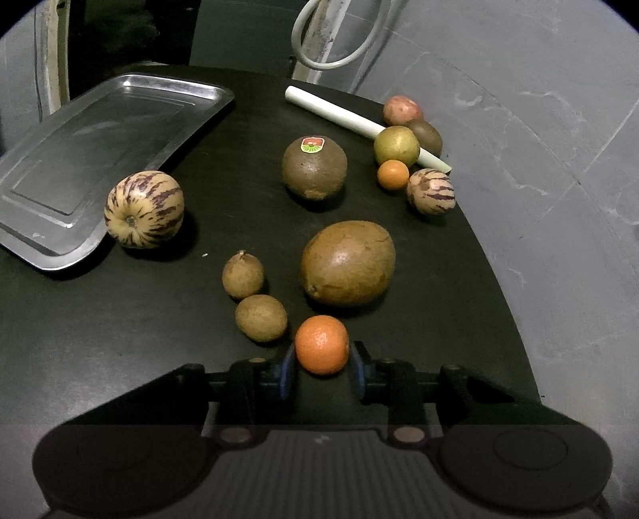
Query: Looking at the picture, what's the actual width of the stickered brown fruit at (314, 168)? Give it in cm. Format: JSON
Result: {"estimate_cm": 6}
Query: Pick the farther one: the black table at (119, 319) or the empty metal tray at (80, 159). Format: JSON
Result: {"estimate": "empty metal tray"}
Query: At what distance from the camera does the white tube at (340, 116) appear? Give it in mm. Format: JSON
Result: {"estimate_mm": 350}
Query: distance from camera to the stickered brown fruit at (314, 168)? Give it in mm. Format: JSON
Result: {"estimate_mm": 226}
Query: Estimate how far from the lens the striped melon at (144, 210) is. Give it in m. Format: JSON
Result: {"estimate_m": 0.15}
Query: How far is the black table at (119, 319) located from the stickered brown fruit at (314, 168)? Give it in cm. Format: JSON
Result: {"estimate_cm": 18}
